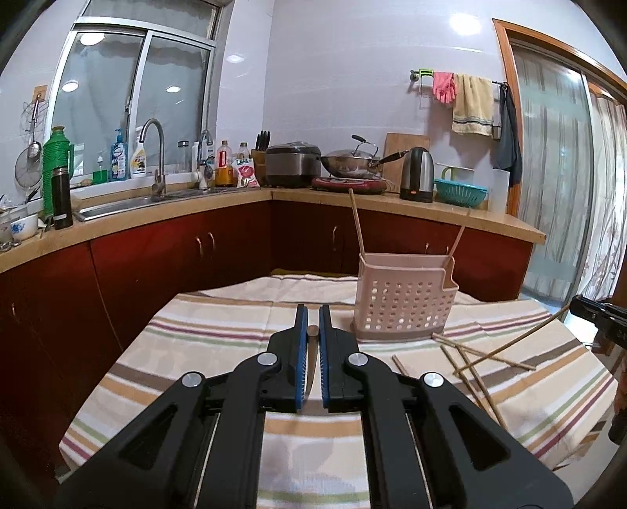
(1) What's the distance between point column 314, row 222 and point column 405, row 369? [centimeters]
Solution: 74.0 centimetres.
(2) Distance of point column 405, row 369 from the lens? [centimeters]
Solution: 32.3 centimetres.
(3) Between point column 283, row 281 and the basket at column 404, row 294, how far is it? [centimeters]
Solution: 35.7 centimetres.
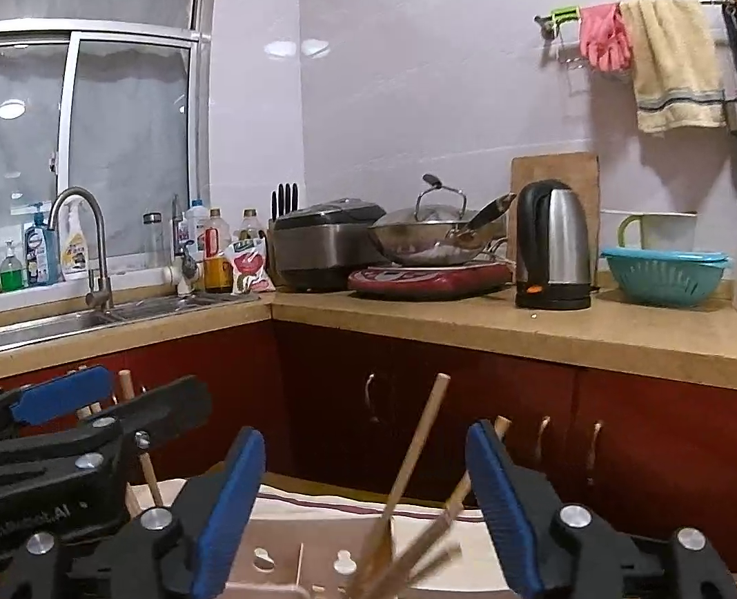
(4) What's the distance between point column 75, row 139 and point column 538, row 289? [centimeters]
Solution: 158.1 centimetres.
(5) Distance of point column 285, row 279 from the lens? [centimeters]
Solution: 115.4 centimetres.
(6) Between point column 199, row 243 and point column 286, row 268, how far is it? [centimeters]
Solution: 37.7 centimetres.
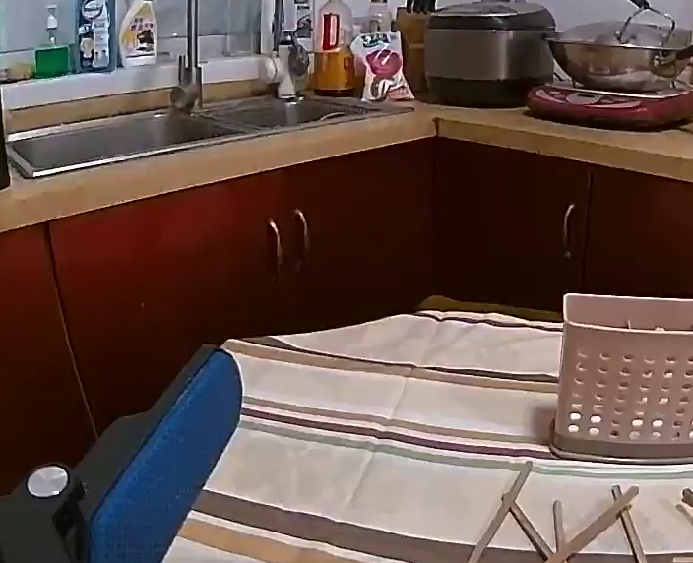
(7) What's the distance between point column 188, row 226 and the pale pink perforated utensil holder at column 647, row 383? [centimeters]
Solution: 66.9 centimetres.
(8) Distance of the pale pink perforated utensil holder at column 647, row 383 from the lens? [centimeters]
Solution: 46.6 centimetres.
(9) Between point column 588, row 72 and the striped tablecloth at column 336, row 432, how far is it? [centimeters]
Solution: 90.0 centimetres.
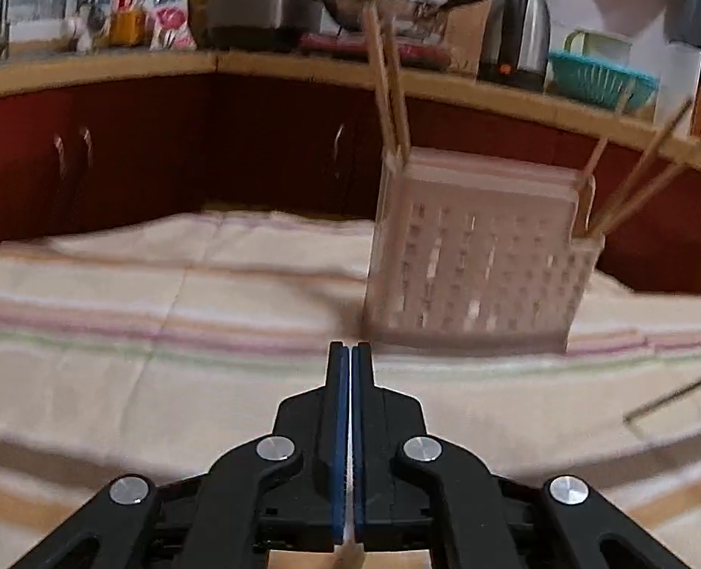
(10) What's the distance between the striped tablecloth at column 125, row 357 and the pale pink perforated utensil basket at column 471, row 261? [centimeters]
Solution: 25.7 centimetres.
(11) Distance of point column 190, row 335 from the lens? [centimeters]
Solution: 34.3 centimetres.
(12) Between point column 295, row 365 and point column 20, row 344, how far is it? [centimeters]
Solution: 21.8 centimetres.
